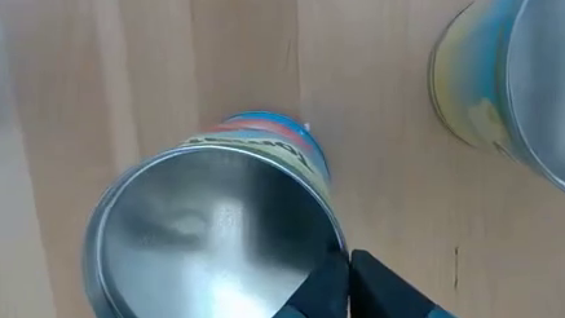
The z-distance from the camera to the blue-labelled can at (x=201, y=256) is 0.12 m.
The lateral move that lines the hand up with the blue-labelled can at (x=201, y=256) is 0.04 m to the left.
